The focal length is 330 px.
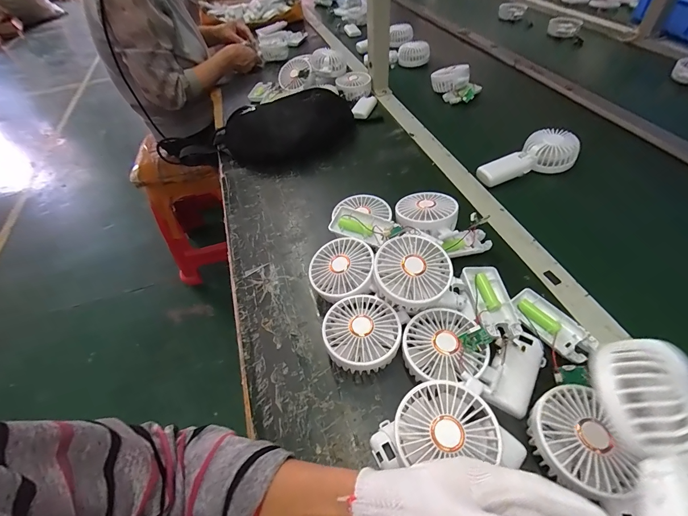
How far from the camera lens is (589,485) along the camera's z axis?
0.863ft

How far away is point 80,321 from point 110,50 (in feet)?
3.76

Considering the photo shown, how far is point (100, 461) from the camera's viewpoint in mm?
223

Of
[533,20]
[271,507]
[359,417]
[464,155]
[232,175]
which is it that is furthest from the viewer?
[533,20]

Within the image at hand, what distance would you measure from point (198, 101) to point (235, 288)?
2.505ft

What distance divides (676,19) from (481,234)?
107.5 centimetres

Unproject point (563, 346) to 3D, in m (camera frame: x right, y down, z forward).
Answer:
(0.251, 0.102, 0.377)

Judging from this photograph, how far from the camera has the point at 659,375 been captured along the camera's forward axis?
8.55 inches

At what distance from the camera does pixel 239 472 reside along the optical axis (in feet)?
0.88

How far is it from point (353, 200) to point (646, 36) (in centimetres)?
116.6

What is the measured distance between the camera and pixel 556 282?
436mm

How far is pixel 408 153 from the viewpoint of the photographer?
670 mm

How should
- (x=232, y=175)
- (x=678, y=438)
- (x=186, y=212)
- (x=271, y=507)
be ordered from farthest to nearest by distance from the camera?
(x=186, y=212)
(x=232, y=175)
(x=271, y=507)
(x=678, y=438)

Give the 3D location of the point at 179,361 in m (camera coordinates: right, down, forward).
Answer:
(-0.607, 0.384, 1.218)

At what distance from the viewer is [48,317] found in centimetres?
145.9

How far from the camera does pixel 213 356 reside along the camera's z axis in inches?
47.52

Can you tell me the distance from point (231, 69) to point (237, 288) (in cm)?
81.6

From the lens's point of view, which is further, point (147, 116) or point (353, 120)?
point (147, 116)

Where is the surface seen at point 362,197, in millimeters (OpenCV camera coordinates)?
(29, -94, 512)

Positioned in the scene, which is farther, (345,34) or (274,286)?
(345,34)

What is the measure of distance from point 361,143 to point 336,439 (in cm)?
56.3

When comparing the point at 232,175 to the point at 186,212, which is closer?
the point at 232,175

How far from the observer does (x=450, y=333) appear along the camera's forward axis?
0.35 meters
